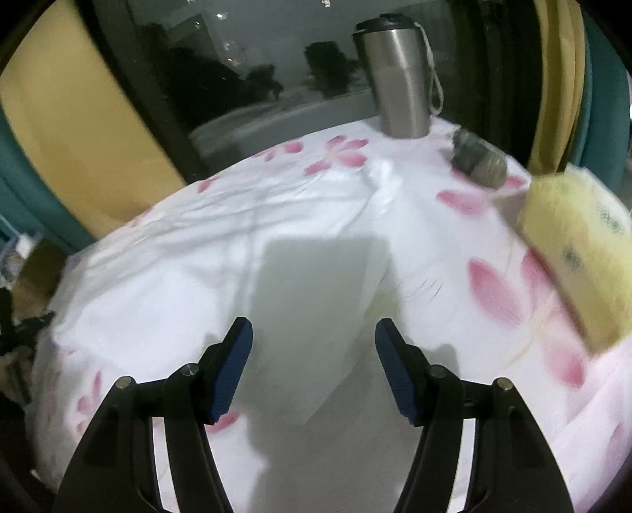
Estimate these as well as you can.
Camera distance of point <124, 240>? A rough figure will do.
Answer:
approximately 37 cm
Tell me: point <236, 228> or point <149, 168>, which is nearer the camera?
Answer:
point <236, 228>
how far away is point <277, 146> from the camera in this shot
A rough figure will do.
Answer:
approximately 37 cm
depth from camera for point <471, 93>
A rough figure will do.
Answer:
approximately 48 cm
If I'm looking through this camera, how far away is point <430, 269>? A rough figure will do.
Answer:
approximately 15 cm
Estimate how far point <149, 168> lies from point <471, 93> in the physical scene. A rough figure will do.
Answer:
approximately 85 cm
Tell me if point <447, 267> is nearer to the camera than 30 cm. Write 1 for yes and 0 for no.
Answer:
1
